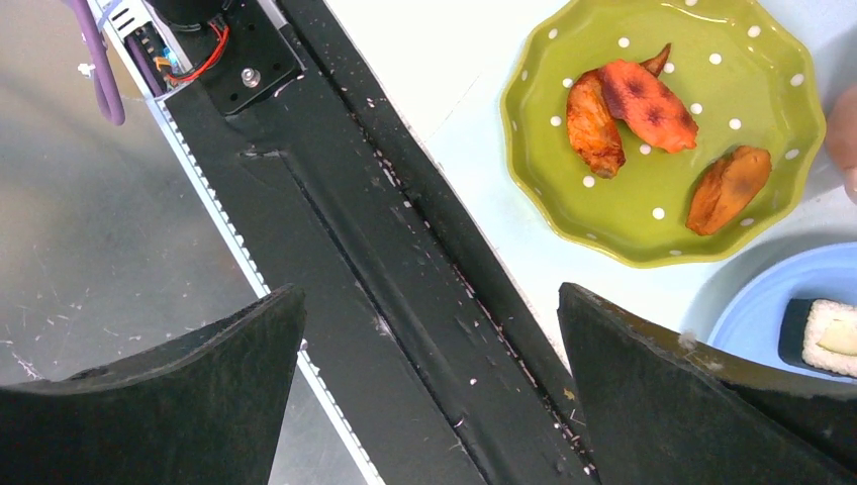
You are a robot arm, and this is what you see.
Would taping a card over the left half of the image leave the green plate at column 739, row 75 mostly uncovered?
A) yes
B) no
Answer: A
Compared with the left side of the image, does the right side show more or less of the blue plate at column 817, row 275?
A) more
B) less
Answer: A
